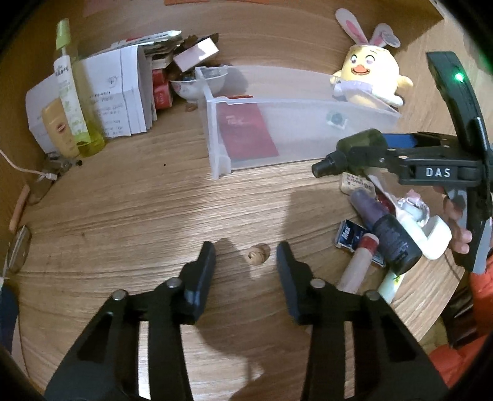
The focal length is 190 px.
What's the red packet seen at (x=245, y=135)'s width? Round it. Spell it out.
four centimetres
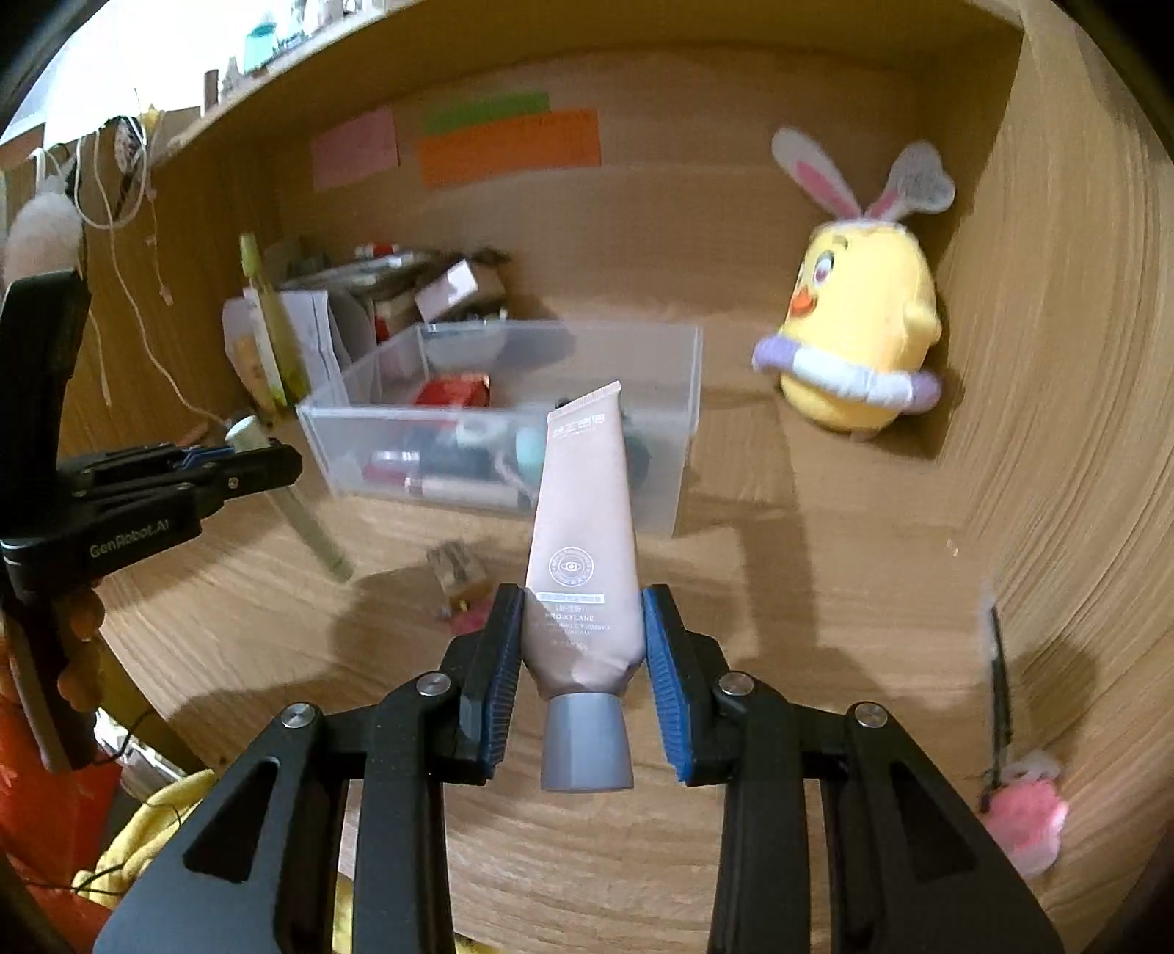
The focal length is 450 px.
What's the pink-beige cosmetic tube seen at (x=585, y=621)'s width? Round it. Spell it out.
three centimetres
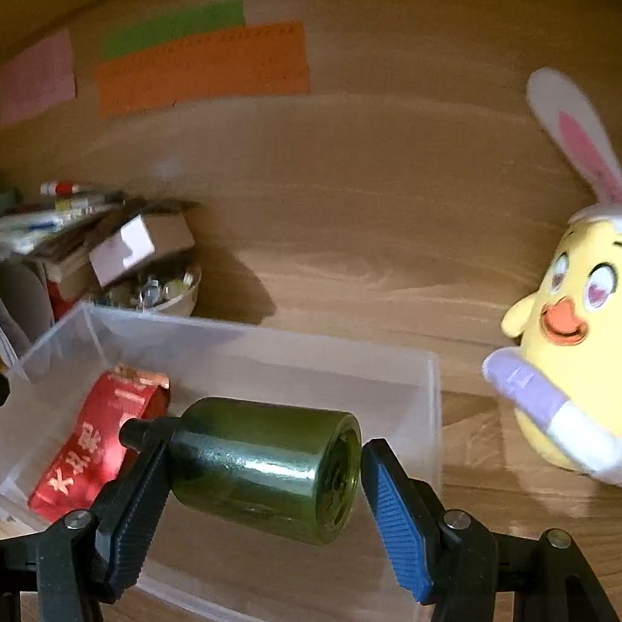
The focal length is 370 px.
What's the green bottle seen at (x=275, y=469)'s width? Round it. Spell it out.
four centimetres
